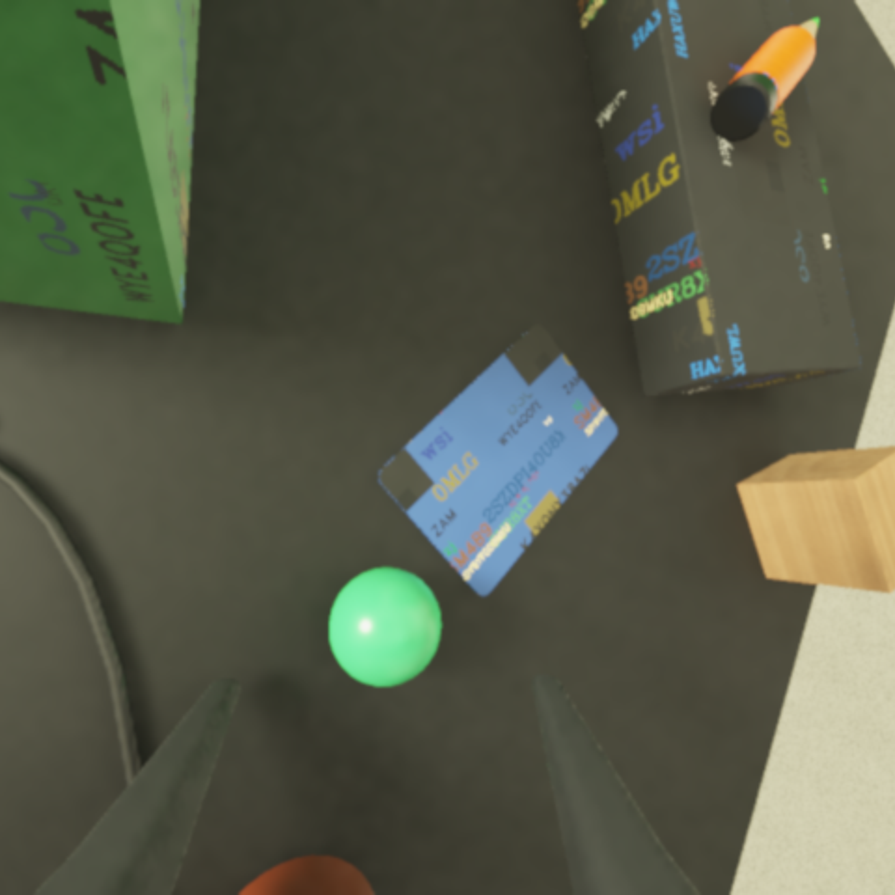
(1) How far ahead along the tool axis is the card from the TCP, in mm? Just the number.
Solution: 64
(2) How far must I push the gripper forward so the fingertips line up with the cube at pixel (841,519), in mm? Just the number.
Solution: 68
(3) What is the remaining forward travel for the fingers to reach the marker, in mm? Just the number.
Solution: 120
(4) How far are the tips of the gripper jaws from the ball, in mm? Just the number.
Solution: 16
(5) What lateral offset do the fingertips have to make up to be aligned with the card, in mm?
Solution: right by 36
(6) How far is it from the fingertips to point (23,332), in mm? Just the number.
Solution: 121
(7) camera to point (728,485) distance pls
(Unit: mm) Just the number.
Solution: 207
